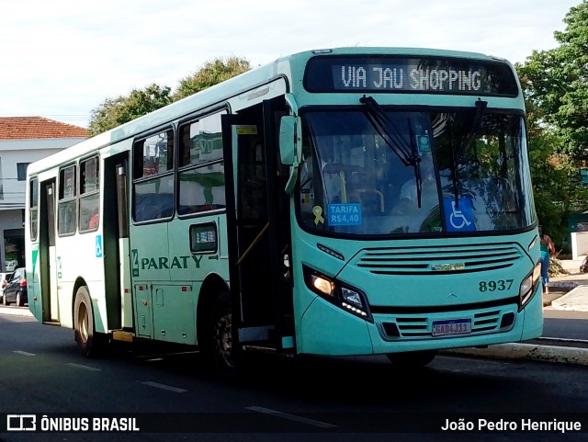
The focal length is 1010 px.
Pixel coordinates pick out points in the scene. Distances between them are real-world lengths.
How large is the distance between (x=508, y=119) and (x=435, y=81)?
2.92 feet

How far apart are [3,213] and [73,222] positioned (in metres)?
49.7

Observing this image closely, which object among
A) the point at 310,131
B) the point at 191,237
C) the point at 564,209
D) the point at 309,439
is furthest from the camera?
the point at 564,209

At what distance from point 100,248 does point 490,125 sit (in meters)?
6.84

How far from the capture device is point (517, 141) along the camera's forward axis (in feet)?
33.1

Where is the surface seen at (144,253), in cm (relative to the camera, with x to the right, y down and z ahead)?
(-197, 42, 1330)

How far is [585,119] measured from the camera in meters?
47.5

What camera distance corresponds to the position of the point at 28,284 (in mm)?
18609

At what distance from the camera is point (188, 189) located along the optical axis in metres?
11.7

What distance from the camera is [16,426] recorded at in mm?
9398

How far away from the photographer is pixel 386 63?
9.71 metres

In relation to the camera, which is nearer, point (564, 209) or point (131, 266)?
point (131, 266)

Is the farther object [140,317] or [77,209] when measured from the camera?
[77,209]

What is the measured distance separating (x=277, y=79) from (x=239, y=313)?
2352 mm

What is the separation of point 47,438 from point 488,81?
214 inches

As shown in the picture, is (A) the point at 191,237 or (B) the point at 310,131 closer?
(B) the point at 310,131

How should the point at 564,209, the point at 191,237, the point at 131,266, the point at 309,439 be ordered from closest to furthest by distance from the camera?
the point at 309,439 → the point at 191,237 → the point at 131,266 → the point at 564,209

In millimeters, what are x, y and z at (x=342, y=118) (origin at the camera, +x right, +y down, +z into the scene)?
(448, -956, 9375)

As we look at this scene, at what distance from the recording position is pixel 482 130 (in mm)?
9891

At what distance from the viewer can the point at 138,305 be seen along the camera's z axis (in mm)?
13625

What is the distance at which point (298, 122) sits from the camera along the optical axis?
9.02 metres

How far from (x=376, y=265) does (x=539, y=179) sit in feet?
96.3

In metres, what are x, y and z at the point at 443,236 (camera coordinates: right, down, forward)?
(1.37, 0.14, 9.29)
